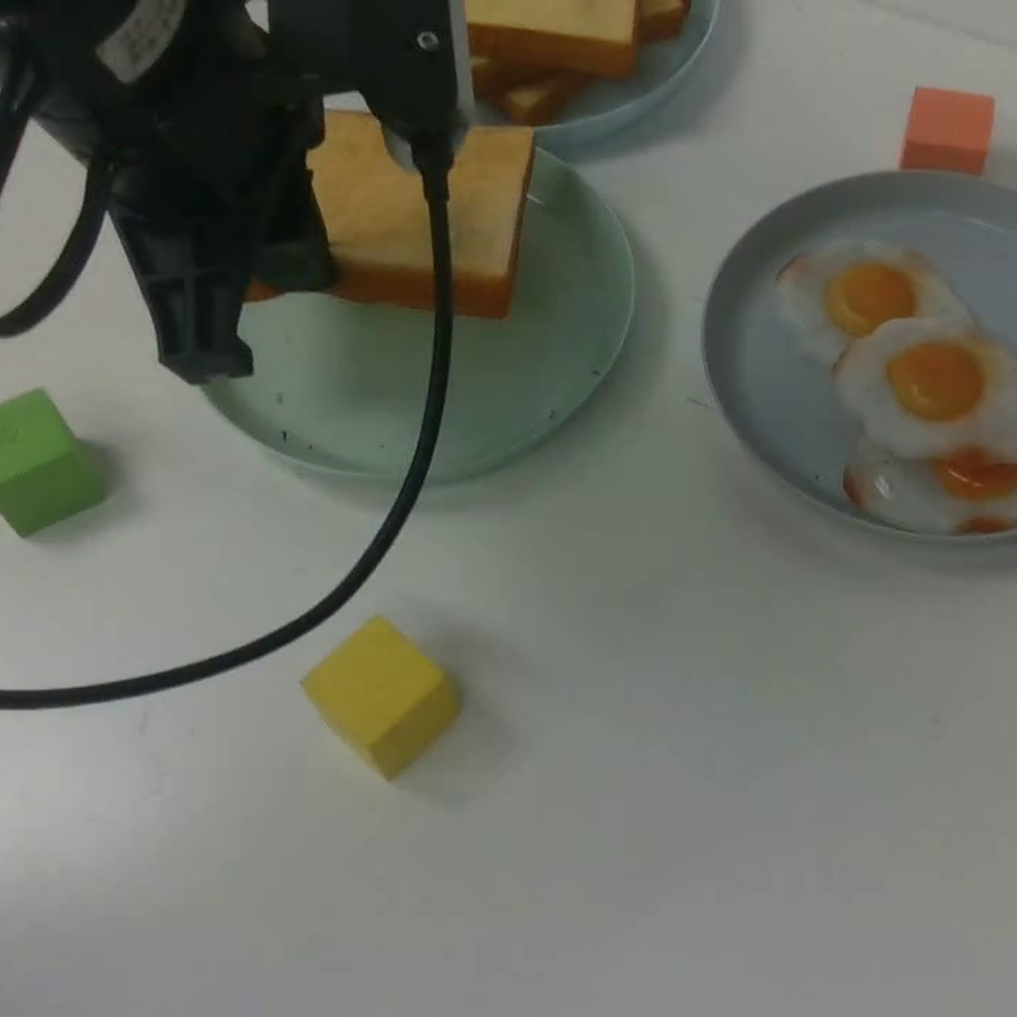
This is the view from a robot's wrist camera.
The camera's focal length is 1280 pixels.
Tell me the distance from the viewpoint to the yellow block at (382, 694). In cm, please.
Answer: 42.6
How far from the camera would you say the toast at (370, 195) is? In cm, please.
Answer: 50.0
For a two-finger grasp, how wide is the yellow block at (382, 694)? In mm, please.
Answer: 46
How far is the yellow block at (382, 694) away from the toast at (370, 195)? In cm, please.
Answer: 20.0
